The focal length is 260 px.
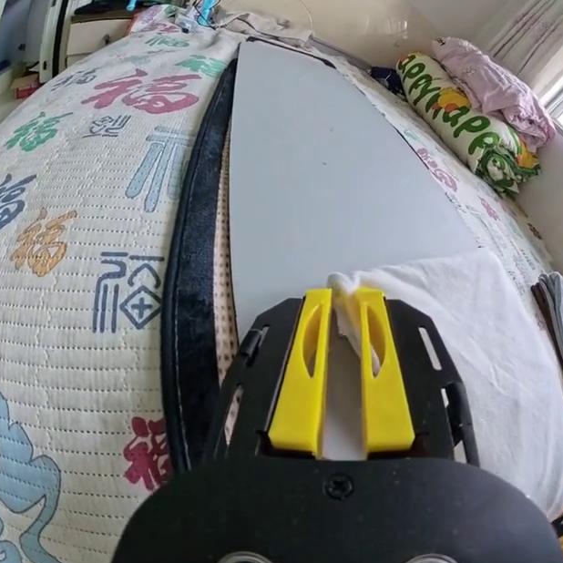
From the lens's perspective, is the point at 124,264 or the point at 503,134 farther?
the point at 503,134

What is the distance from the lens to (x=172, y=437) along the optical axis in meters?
0.210

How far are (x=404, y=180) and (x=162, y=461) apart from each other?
0.758 metres

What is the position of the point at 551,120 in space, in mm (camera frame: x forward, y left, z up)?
(988, -1995, 1334)

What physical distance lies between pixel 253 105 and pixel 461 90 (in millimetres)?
1899

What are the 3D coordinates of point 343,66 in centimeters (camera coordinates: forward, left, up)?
(158.6, -38.5, 171.4)

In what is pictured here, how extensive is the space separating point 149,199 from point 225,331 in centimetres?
23.1

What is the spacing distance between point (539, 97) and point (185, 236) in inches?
118.08

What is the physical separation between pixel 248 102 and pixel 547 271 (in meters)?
1.851

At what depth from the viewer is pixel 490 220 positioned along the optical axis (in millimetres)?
890

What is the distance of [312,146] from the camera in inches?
21.56

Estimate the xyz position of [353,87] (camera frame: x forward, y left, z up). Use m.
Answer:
(1.163, -0.336, 1.099)

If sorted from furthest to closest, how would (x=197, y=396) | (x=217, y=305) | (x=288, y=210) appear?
1. (x=288, y=210)
2. (x=217, y=305)
3. (x=197, y=396)

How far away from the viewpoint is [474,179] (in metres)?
1.256

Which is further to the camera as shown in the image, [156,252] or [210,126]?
[210,126]

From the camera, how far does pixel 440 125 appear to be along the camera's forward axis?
1.434 meters

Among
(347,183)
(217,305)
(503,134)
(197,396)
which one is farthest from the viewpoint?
(503,134)

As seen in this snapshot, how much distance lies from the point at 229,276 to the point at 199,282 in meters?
0.037

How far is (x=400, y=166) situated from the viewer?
2.194ft

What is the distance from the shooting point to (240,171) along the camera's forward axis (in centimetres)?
41.9

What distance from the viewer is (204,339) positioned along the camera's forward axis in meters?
0.268

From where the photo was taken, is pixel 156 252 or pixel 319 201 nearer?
pixel 156 252

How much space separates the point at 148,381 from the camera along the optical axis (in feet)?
0.784
